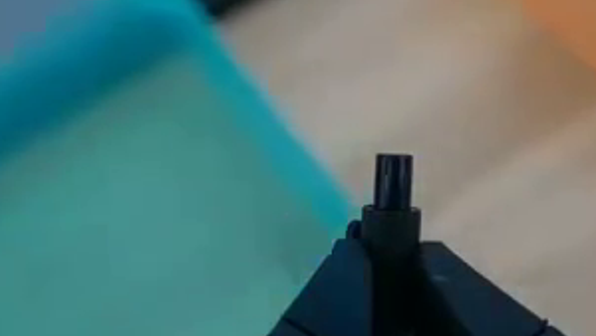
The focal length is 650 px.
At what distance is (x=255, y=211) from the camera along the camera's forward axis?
292 mm

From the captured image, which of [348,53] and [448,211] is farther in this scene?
[348,53]

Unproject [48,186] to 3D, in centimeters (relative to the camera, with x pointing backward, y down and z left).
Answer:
(-30.8, 0.8, 11.6)

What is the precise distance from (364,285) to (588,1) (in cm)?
23.6

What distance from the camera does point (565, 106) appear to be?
0.294 meters

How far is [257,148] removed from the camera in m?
0.304

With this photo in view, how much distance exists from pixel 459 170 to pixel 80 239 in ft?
0.572

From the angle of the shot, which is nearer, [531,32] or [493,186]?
[493,186]

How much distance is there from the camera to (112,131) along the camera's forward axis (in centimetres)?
31.6

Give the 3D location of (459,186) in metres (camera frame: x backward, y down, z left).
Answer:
(-0.285, 0.008, -0.073)

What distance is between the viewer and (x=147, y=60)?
0.307 metres

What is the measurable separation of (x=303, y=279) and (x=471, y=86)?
0.122 metres

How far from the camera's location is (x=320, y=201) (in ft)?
0.942

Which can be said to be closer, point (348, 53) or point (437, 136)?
point (437, 136)

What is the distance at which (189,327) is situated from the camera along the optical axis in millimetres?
274

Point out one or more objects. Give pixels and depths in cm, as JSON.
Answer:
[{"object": "teal-green bin", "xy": [74, 247], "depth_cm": 29.5}]

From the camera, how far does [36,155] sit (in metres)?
0.313

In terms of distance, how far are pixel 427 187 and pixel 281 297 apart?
0.081 m
